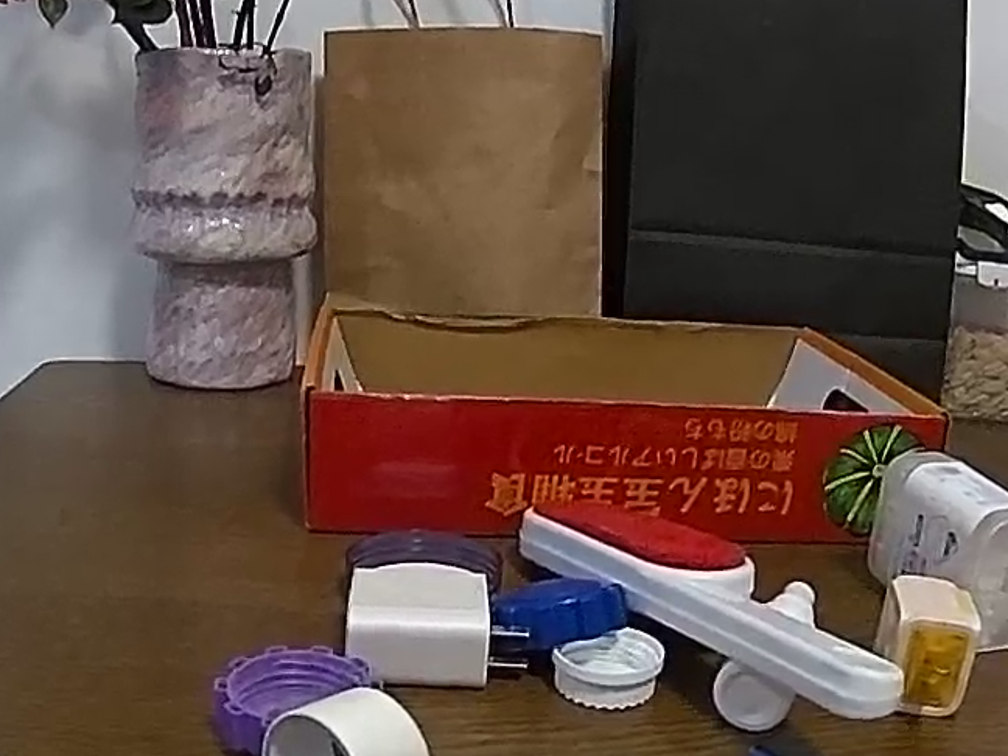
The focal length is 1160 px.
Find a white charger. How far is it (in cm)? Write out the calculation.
Pixel: (419, 619)
Edge pixels: (344, 625), (490, 625)
Size in the image = 490 - 344 = 146 px
Physical size ≈ 5.1 cm
Distance = focal length · physical size / size in the image = 1160 · 5.1 / 146 = 40.5 cm
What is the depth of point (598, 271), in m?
0.81
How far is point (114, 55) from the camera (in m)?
0.85
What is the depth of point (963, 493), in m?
0.44
